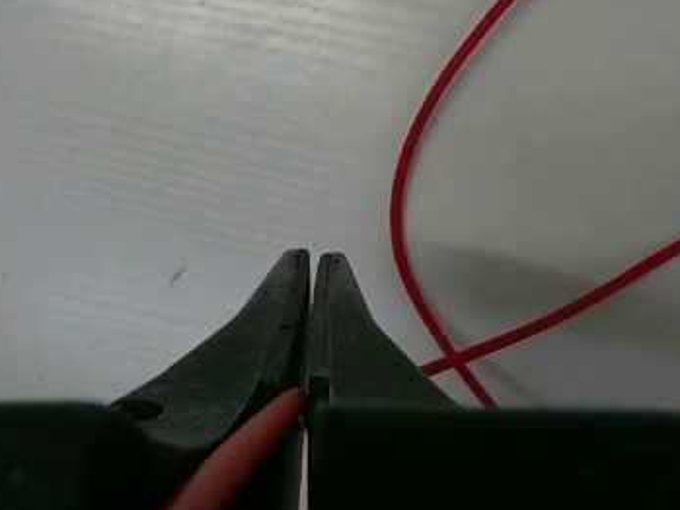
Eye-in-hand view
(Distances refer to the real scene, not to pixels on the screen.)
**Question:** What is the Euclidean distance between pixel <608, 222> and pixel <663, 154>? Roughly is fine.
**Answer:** It's about 0.02 meters.

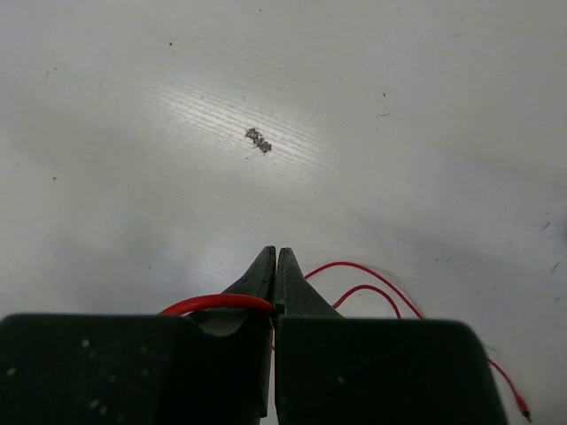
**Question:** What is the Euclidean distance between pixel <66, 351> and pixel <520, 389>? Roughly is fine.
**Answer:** It's about 0.40 meters.

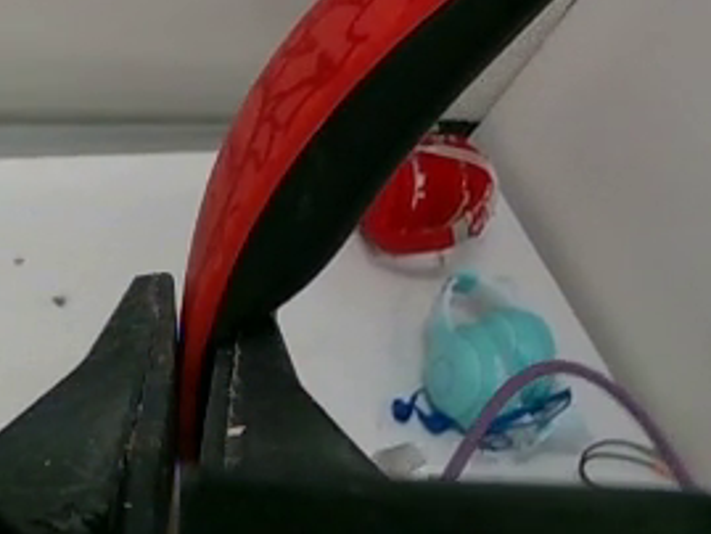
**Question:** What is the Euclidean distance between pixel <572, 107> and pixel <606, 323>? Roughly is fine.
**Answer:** It's about 0.22 meters.

